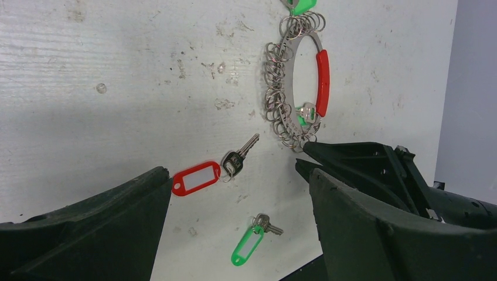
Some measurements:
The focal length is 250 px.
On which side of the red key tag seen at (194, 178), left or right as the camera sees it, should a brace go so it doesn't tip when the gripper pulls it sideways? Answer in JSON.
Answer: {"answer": "right"}
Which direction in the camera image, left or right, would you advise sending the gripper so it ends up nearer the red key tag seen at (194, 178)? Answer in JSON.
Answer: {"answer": "left"}
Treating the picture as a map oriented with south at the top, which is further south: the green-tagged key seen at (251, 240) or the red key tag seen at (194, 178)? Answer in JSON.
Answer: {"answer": "the red key tag"}
